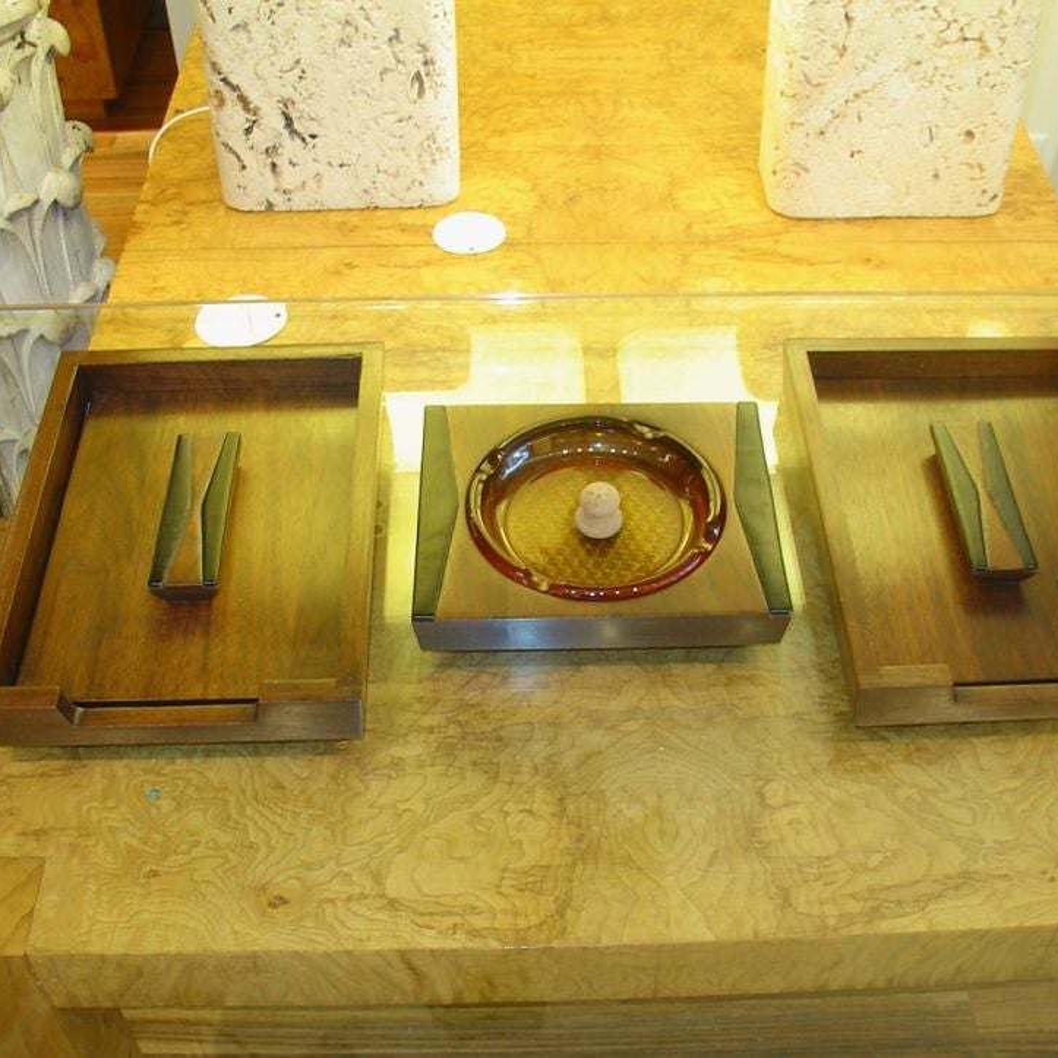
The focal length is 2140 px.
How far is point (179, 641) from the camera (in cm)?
136.0
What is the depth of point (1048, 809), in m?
1.324
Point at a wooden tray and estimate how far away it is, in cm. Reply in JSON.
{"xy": [919, 558], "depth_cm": 140.1}
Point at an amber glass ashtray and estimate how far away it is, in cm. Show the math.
Pixel: (552, 490)
Endpoints: (466, 507), (723, 512)
Size in the image = √((723 − 466)² + (512 − 507)²) = 257 px
Physical size ≈ 16.9 cm
Distance = focal length × physical size / size in the image = 2140 × 16.9 / 257 = 140.7 cm
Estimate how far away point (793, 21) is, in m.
1.755
